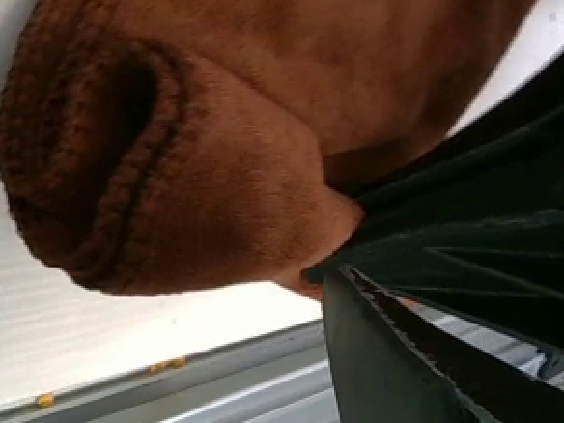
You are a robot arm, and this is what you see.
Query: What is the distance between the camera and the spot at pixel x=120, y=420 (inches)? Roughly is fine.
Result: The camera is 10 inches from the spot at pixel x=120, y=420.
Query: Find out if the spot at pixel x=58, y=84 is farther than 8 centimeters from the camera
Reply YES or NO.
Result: YES
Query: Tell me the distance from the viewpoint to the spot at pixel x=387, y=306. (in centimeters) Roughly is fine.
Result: 12 centimeters from the camera.
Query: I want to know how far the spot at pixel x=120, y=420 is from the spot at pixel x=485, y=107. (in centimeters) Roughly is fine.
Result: Just about 17 centimeters.
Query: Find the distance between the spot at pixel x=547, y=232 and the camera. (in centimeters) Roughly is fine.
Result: Around 18 centimeters.
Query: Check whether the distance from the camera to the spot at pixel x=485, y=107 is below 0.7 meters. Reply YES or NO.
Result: YES
